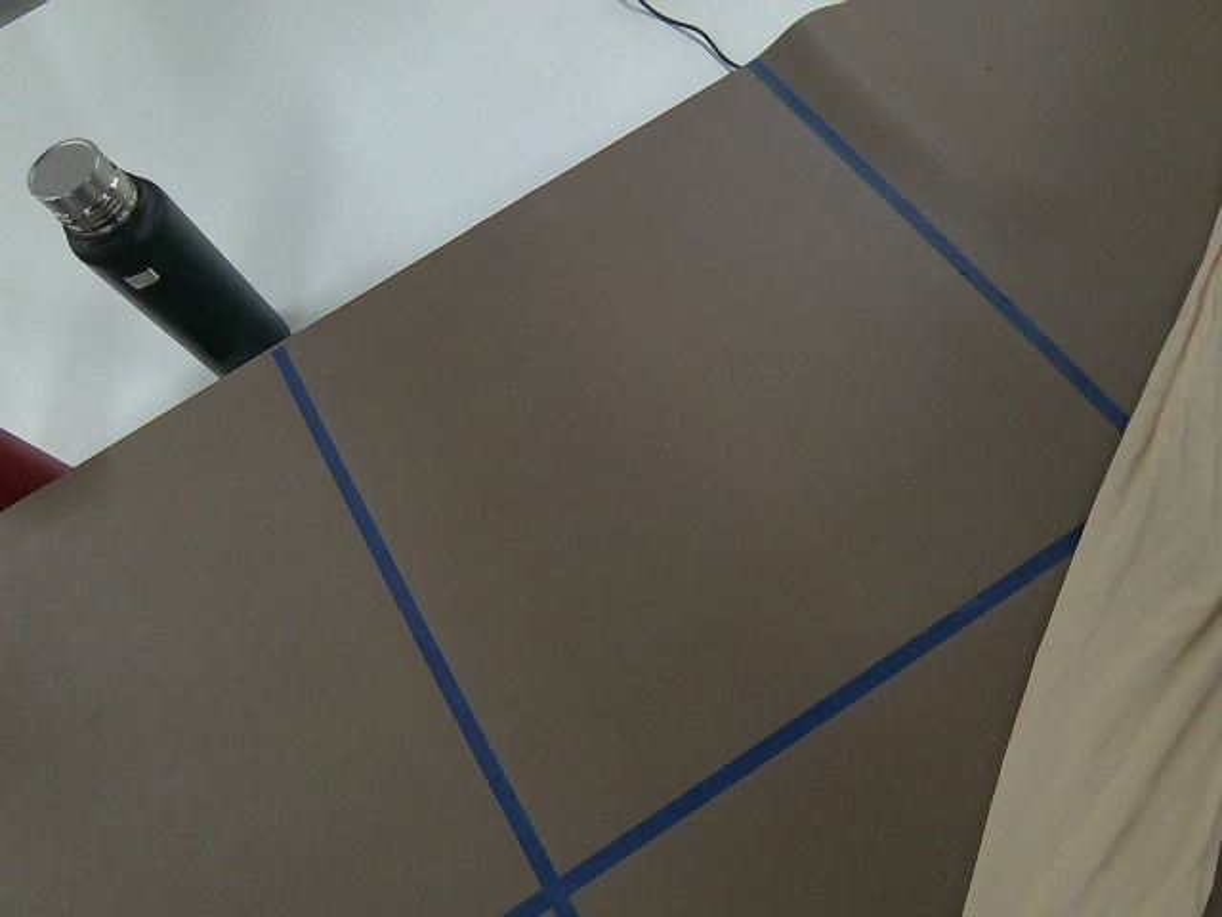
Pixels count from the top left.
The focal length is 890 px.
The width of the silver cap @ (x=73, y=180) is 6.2 cm.
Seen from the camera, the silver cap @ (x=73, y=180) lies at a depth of 55.0 cm.
